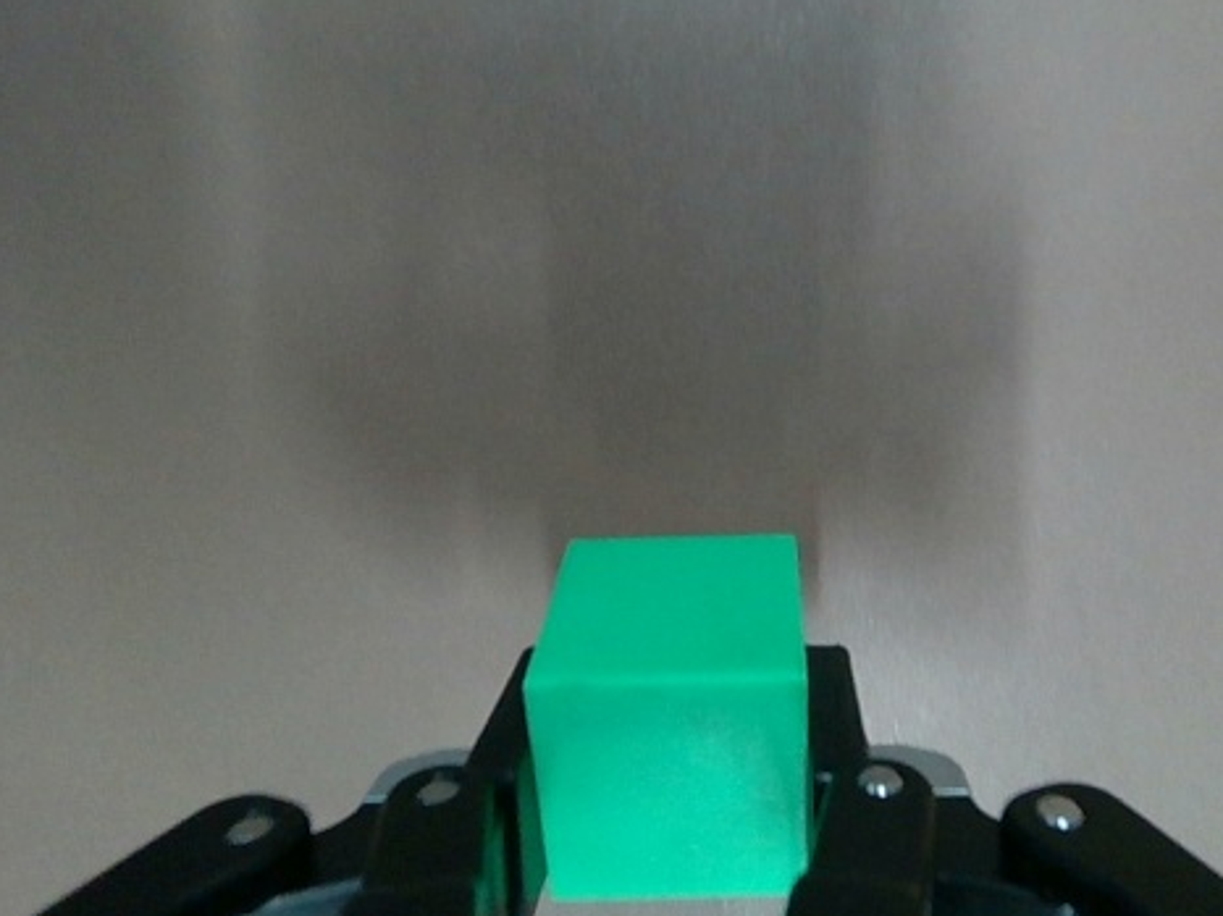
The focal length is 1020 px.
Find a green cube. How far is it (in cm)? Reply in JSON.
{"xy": [667, 686], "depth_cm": 12.6}
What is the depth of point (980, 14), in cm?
18.9
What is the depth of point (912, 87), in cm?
18.9
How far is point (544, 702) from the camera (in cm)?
12.6
